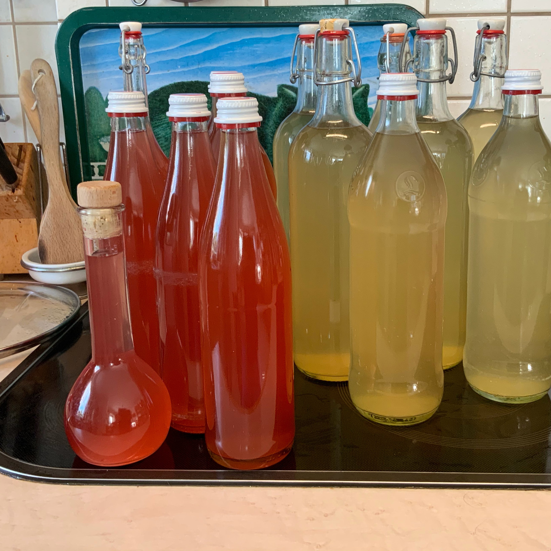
Query: What depth does the camera see the white ceramic bowl at, in cm? Format: JSON
Result: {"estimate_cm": 103.3}
Query: the wooden spoon located at column 59, row 198 further from lens than the glass bottle with pink liquid located at column 245, row 304
Format: JSON
Result: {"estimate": true}
Query: I'd like the distance from the camera to the swing-top bottle located at column 325, row 208. Measure in cm. Format: JSON
Result: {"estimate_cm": 81.8}
Query: Give the depth of the green metal tray located at column 180, row 20 relative to the camera. Measure in cm. Format: JSON
Result: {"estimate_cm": 107.0}
